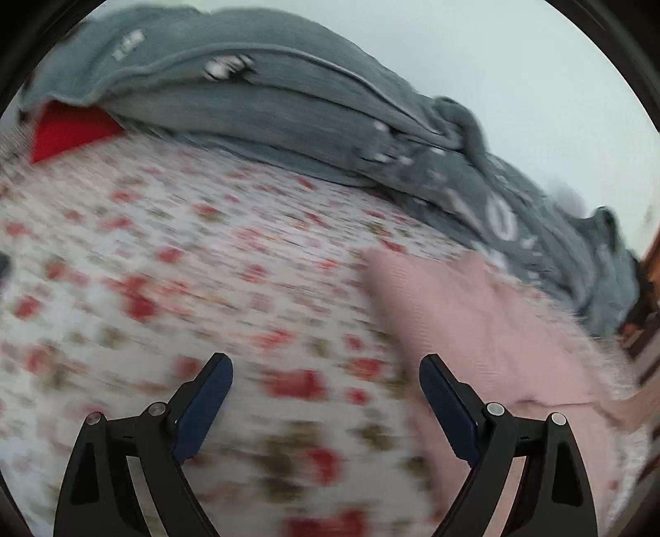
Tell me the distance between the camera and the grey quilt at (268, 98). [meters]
0.275 m
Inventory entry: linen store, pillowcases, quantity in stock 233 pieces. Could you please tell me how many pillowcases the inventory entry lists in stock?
233 pieces
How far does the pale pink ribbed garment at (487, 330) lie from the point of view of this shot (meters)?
0.206 m
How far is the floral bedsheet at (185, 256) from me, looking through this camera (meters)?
0.156 m
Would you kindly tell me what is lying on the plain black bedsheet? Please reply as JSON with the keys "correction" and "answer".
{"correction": "The bedsheet is not plain black; it is white with a red floral pattern.", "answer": "A pink knitted garment and a bunched-up blanket are lying on it."}
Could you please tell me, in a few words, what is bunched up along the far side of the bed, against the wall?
A grey-blue blanket
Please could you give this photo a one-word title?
Bedding
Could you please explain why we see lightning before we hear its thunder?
Light travels through air much faster than sound does, so the flash reaches us first.
